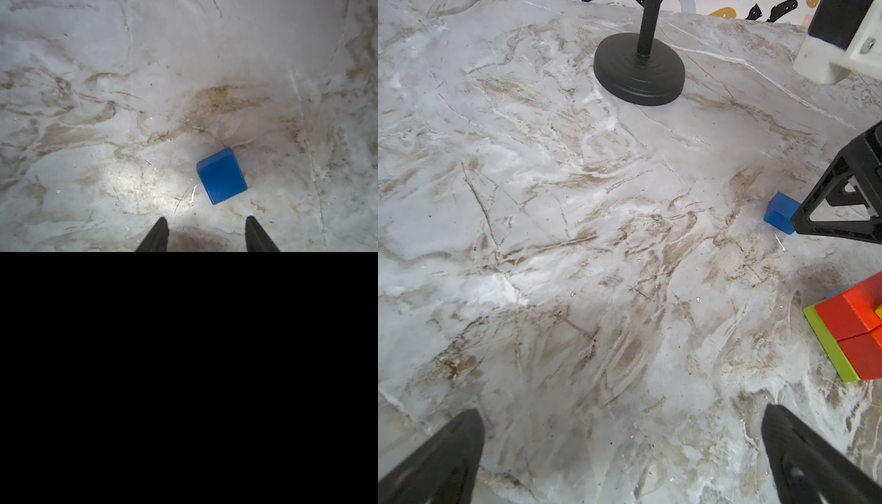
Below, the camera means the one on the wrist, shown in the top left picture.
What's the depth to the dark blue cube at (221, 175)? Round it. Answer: 11 centimeters, roughly.
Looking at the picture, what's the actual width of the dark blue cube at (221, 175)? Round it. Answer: About 3 centimeters.
